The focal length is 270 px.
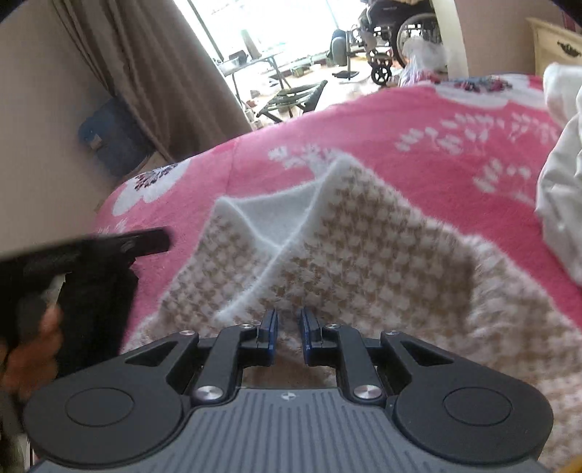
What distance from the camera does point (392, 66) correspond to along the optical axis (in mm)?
1345

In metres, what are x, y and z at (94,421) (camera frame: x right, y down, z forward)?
(-0.041, 0.035, 0.037)

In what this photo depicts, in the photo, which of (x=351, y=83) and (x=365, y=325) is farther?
(x=351, y=83)

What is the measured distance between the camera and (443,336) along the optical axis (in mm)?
110

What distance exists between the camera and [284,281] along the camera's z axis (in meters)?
0.157

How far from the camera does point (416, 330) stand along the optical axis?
121 millimetres

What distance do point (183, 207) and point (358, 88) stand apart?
1.652 metres

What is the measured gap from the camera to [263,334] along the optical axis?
0.305 feet

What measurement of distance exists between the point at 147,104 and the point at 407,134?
4.128 feet

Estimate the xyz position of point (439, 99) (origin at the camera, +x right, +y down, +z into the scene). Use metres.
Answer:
(0.186, -0.192, 0.262)

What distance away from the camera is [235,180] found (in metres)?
0.306

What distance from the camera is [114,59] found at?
0.783 m

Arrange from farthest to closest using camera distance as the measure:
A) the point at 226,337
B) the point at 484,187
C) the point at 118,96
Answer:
the point at 118,96 → the point at 484,187 → the point at 226,337

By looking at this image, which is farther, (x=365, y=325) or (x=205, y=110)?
(x=205, y=110)

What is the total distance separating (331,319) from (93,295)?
0.287m

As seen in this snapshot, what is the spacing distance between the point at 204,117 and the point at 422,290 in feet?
4.179

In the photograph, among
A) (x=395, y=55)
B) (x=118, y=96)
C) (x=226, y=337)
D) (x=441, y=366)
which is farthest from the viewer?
(x=395, y=55)

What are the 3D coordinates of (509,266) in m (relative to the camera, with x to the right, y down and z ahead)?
(0.112, 0.007, 0.106)

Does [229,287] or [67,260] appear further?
[229,287]

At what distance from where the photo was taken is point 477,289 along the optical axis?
108mm

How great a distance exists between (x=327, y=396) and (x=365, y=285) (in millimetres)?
95

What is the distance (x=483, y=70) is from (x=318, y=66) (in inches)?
64.01

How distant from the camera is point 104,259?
5.53 inches
